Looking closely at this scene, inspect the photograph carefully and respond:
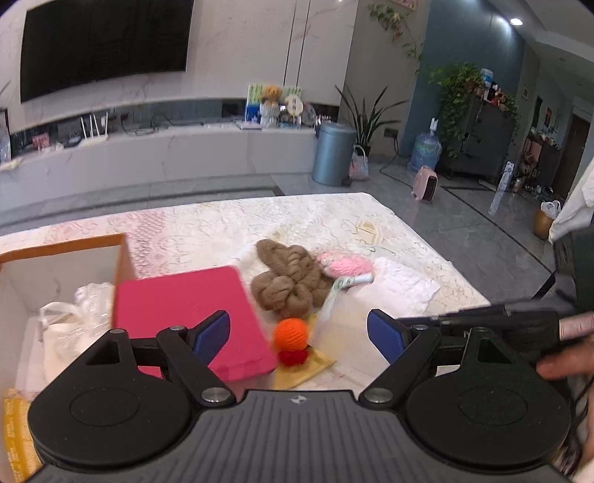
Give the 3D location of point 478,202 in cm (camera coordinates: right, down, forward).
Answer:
(165.8, -42.6, 214.1)

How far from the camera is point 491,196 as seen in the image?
2420 mm

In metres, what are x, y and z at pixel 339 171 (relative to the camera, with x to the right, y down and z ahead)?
(0.267, -0.502, 1.760)

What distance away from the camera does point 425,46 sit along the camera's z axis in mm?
1811

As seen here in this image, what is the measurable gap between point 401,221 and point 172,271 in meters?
0.520

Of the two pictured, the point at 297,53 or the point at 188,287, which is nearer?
the point at 188,287

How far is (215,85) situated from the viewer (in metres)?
1.542

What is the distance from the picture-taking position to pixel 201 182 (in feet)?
5.247

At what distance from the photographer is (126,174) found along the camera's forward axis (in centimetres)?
140.5

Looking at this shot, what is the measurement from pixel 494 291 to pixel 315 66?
1842 millimetres

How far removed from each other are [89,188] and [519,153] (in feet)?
16.548

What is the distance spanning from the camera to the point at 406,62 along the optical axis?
188.4 centimetres

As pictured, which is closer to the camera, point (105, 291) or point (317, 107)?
point (105, 291)

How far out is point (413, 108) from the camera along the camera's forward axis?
86.57 inches

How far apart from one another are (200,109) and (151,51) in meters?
0.551

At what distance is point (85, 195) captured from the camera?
132.0 centimetres

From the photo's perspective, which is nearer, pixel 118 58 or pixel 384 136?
pixel 118 58

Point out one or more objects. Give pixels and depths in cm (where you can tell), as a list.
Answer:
- box (63, 247): 24.7 cm
- orange ball (290, 333): 30.2 cm
- lace-covered bench (223, 219)
